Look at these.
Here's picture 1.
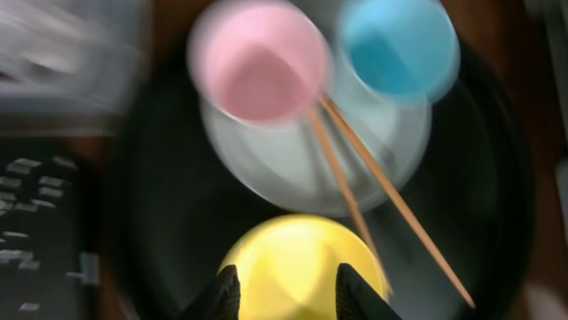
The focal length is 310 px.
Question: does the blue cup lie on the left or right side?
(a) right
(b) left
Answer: (a)

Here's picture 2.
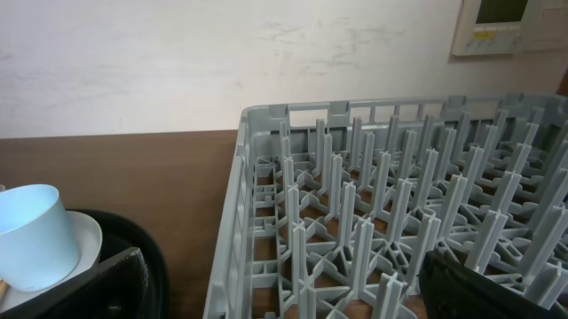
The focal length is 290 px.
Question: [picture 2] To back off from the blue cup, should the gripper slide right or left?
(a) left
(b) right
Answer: (b)

